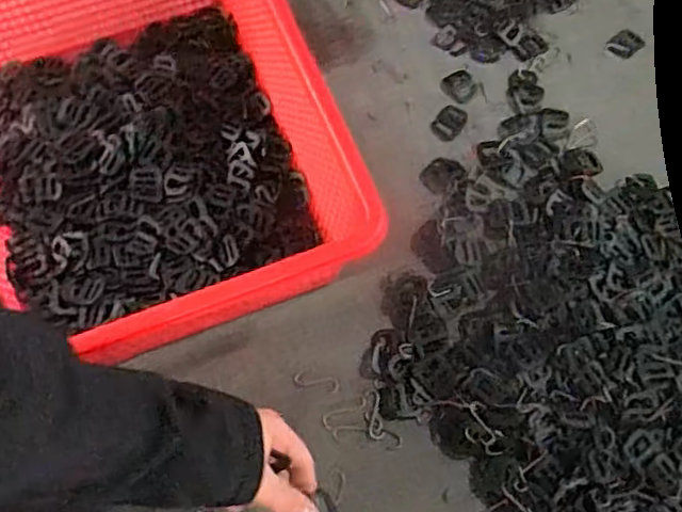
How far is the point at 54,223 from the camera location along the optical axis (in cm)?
54.4

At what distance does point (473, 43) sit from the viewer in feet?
2.12

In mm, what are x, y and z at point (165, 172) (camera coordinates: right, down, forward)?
(-148, -71, 569)

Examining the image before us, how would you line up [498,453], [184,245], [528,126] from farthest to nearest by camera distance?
[528,126], [184,245], [498,453]

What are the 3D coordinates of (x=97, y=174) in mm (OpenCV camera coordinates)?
(-205, -69, 566)

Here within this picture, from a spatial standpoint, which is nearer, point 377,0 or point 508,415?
point 508,415

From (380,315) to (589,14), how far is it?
14.80 inches

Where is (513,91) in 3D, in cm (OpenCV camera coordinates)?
(15.9, -15.3, 62.3)

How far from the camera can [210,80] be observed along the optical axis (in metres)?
0.61

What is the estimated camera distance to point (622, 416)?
479 mm

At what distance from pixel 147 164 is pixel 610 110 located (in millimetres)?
415

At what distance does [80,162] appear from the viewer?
22.35 inches

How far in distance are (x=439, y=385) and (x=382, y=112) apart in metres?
0.26

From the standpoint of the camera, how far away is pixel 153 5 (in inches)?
25.16

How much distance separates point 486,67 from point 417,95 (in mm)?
71

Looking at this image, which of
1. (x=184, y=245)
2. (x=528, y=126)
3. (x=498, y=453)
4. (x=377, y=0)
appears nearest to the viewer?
(x=498, y=453)

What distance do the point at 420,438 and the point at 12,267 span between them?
0.35 meters

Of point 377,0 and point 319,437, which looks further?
point 377,0

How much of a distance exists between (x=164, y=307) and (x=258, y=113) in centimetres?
23.5

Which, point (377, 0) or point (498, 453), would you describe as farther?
point (377, 0)

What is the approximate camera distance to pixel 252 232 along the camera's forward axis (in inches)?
21.45

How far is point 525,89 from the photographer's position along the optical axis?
24.57 inches

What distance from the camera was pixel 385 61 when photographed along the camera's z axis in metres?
0.65
